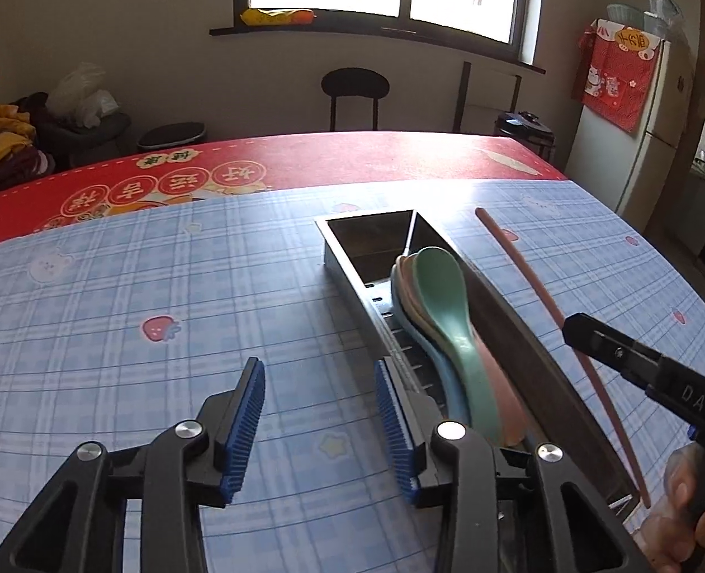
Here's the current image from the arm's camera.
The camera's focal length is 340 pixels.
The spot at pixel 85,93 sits 0.65 m from the camera.
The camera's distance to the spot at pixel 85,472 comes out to 0.05 m.
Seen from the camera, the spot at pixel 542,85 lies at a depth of 1.38 m.
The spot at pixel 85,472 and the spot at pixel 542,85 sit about 2.02 m from each other.
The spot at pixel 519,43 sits 1.31 m from the camera.
